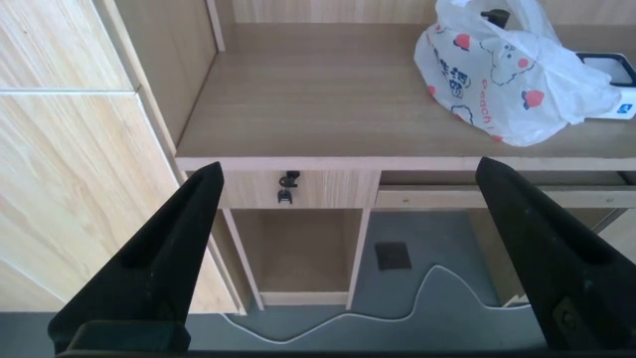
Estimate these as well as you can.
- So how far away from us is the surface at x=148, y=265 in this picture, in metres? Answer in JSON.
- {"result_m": 0.085}
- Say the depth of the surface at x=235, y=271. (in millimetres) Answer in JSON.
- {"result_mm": 824}
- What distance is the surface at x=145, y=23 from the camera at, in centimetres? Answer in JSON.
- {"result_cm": 39.6}
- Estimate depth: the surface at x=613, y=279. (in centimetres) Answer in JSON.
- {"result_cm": 7.4}
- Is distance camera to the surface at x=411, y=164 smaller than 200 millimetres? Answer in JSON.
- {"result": false}
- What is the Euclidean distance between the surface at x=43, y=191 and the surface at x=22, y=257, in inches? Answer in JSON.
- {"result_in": 10.6}
